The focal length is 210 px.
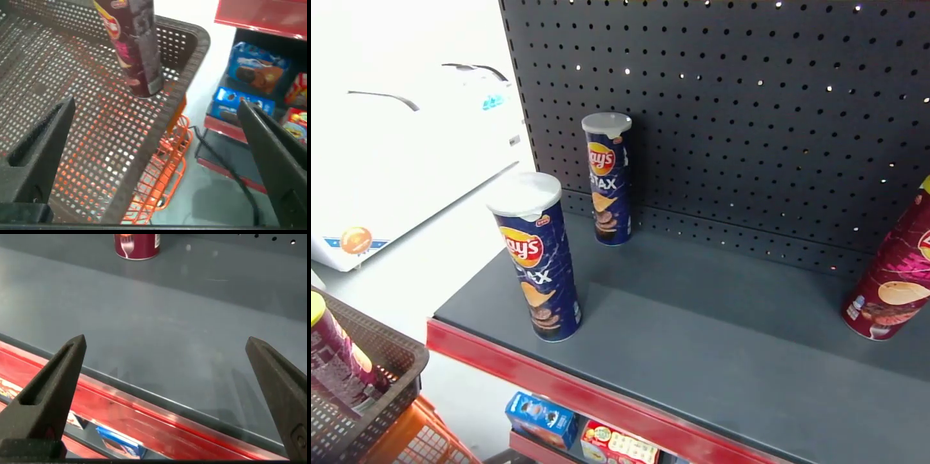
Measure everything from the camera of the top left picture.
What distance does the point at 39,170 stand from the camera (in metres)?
0.08

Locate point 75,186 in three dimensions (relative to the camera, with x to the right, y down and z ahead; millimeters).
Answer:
(-123, 112, 317)

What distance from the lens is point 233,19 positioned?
10.77 inches

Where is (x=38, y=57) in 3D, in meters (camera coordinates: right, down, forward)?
(-0.245, -0.122, 0.430)

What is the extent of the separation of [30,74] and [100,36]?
0.542ft

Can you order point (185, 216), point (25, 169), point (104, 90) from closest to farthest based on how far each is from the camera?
point (25, 169) → point (104, 90) → point (185, 216)

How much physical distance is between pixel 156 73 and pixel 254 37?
0.45 metres

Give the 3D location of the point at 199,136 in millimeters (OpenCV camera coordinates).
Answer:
(224, 105, 1037)

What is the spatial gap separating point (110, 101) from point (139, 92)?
62mm

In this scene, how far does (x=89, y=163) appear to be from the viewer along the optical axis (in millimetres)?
328

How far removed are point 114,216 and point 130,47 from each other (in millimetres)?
190

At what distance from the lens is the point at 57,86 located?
395mm

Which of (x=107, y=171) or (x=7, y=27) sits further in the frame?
(x=7, y=27)

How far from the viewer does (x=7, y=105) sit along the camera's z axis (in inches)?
15.66

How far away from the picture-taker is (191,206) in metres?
1.02

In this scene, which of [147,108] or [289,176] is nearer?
[289,176]

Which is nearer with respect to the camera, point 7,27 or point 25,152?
point 25,152

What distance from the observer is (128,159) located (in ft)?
1.06

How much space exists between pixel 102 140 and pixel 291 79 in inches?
22.31

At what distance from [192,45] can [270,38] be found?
380 millimetres

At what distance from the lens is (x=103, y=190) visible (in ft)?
1.02

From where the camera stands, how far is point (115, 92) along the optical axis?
0.37 metres

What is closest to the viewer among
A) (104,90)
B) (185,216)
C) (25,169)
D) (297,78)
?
(25,169)
